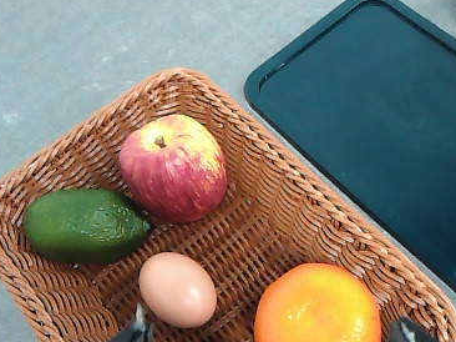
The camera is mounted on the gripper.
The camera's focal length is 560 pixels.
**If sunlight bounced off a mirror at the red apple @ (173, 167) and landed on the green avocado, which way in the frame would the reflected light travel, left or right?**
Left.

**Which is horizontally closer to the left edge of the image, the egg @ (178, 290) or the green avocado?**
The green avocado.

